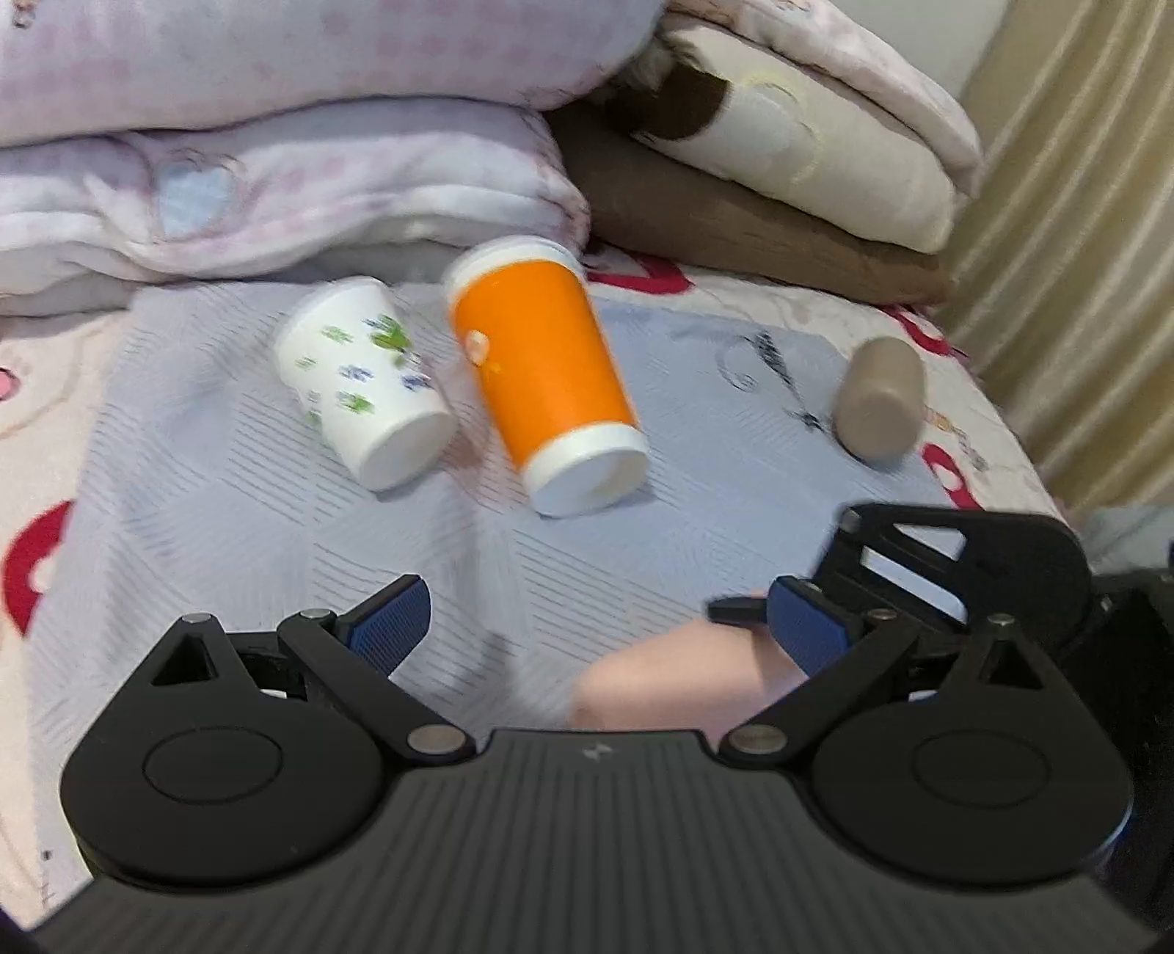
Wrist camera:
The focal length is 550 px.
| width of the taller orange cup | 6.5 centimetres. |
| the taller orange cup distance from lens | 26.6 centimetres. |
